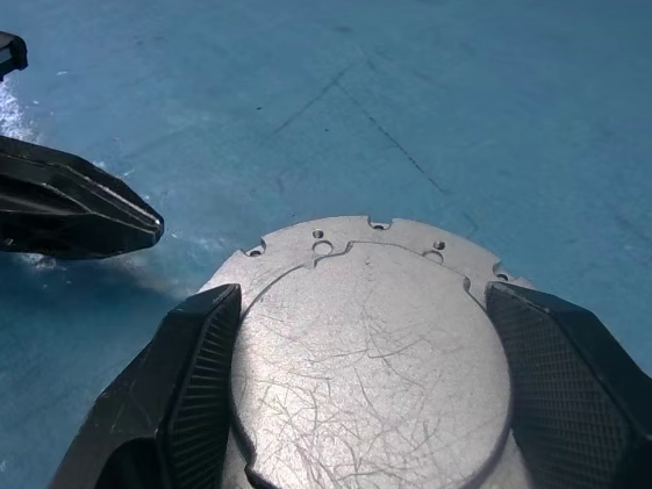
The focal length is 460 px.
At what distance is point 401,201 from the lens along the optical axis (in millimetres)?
171

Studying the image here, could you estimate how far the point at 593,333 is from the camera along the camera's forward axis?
0.249ft

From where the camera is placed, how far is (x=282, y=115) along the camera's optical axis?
0.20 metres

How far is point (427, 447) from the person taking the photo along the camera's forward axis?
0.08 metres

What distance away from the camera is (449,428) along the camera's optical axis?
8.1 cm

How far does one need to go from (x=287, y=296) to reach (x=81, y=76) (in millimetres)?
193

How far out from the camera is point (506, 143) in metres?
0.19

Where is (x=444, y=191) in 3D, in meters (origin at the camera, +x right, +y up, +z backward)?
(0.044, 0.020, -0.174)

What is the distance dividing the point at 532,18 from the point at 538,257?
0.16 meters

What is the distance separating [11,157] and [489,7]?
24.9cm

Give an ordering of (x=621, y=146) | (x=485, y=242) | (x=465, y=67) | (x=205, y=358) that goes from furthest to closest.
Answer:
(x=465, y=67), (x=621, y=146), (x=485, y=242), (x=205, y=358)

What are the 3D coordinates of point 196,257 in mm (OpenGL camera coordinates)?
(-44, -5, -155)

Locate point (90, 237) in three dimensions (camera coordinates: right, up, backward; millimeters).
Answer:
(-67, 2, -126)

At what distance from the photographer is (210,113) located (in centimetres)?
20.3

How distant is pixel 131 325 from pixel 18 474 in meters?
0.05

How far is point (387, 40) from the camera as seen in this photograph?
0.24m

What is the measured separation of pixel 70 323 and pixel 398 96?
0.16m

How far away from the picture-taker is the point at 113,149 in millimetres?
190

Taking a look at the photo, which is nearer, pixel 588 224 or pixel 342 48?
pixel 588 224

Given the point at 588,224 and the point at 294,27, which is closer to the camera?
the point at 588,224

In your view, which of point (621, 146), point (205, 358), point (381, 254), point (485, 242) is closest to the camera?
point (205, 358)

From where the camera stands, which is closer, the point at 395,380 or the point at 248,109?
the point at 395,380

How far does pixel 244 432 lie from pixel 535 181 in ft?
0.48
